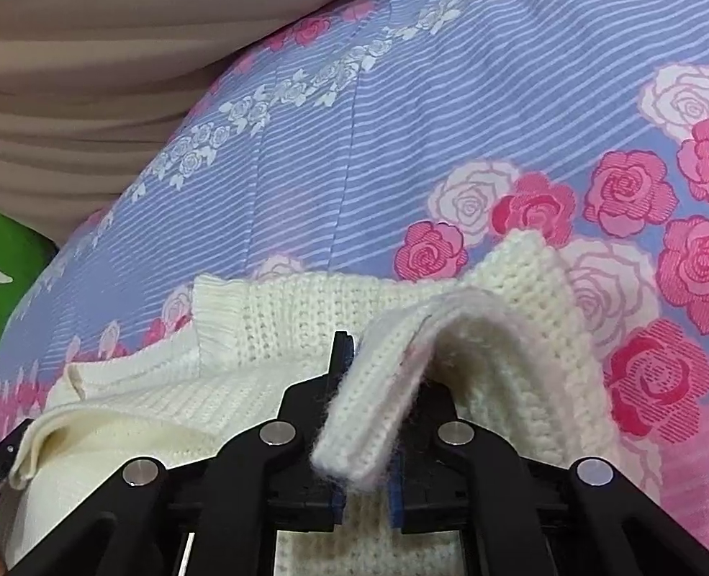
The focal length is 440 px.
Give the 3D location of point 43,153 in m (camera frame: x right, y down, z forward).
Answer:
(-0.428, -0.167, 0.477)

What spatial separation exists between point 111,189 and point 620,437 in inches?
25.84

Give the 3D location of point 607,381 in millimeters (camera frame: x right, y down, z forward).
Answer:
(68, 27, 105)

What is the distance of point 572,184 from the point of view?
0.434 feet

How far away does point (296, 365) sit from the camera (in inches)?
6.03

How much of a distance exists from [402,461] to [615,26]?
0.580ft

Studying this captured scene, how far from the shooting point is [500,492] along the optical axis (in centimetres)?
6.7

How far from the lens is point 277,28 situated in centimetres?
34.4

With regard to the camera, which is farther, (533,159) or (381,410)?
(533,159)

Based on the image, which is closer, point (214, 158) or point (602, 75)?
point (602, 75)

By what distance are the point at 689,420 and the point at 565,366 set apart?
0.039 metres

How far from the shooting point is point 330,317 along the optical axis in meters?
0.152

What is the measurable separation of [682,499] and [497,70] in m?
0.176

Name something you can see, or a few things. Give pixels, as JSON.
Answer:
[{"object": "sweater", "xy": [515, 322]}]

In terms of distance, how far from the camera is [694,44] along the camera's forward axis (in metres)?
0.110

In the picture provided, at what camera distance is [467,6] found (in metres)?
0.197

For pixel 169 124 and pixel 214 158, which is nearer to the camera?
pixel 214 158

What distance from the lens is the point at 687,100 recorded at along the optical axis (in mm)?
109
